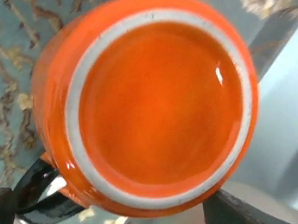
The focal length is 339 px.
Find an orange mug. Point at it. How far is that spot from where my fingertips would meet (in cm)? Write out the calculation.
Where the fingertips would meet: pixel (108, 194), depth ≈ 14.9 cm
Orange mug: pixel (154, 102), depth ≈ 11.9 cm
Ahead = object depth − fingertip depth = 11.9 − 14.9 = -3.0 cm
Right of the fingertips ≈ 1.7 cm
Down from the fingertips ≈ -3.6 cm
Straight-line distance = √(ahead² + right² + down²) = √((-3.0)² + 1.7² + (-3.6)²) = 5.0 cm
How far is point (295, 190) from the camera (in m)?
0.25
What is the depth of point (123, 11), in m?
0.11
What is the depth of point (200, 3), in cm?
11.4
